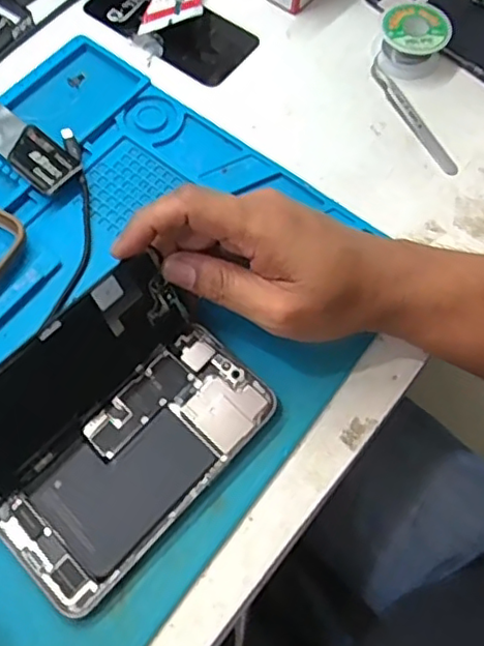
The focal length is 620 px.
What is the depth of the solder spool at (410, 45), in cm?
48.8
